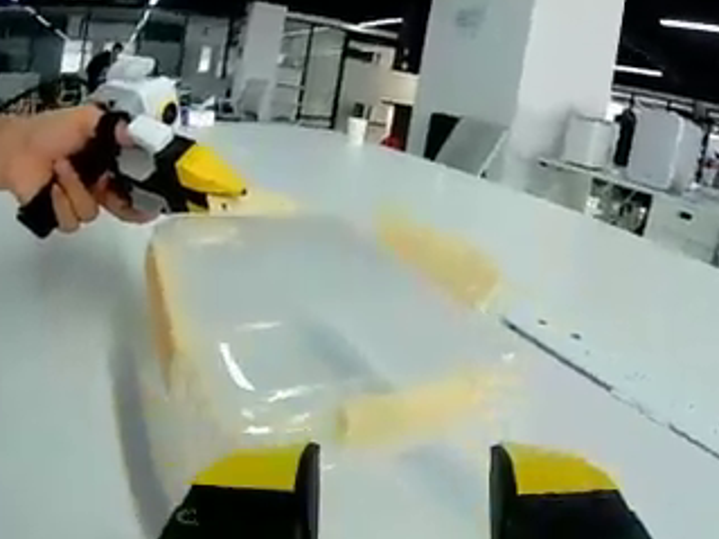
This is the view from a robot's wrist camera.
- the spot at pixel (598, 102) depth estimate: 2.98 metres
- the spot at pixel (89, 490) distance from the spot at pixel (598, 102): 3.61 metres
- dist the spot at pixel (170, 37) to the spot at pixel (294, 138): 6.42 metres
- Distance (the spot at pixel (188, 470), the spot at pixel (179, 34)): 7.71 metres
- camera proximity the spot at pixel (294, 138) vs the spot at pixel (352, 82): the spot at pixel (294, 138)
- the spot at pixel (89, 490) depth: 0.17 metres
